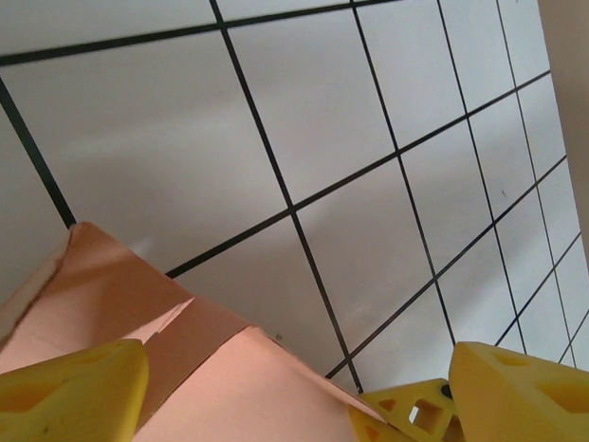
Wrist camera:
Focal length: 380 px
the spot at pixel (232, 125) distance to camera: 7 inches
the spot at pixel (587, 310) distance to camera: 19 inches
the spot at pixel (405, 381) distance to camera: 10 inches
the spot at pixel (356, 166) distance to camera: 9 inches
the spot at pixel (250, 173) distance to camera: 8 inches
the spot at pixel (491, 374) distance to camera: 3 inches
